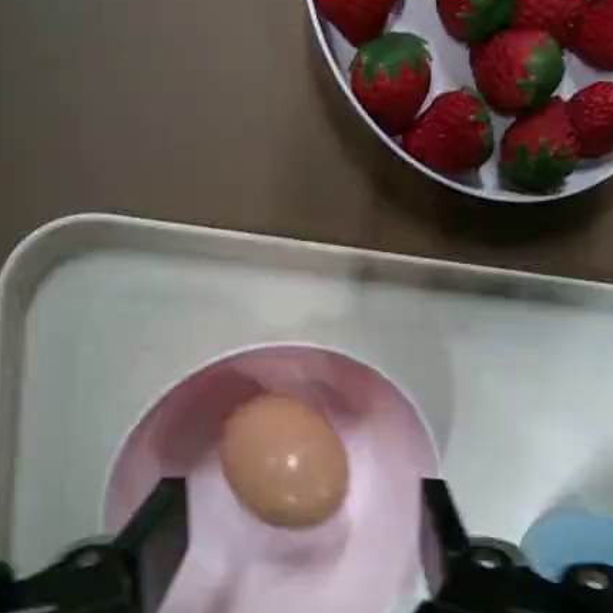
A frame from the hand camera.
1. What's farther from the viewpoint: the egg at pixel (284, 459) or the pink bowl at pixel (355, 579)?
The pink bowl
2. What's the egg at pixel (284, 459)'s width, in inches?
1.8 in
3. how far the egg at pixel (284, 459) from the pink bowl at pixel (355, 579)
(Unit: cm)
9.0 cm
